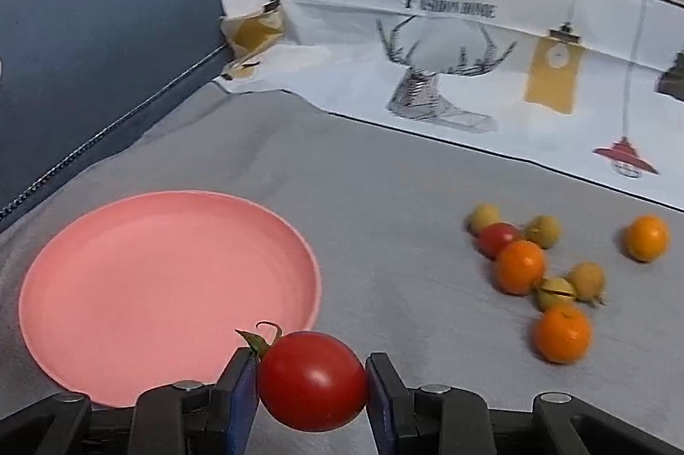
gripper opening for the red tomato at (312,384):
0.027 m
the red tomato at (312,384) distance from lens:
0.125 m
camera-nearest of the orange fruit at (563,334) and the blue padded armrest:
the orange fruit
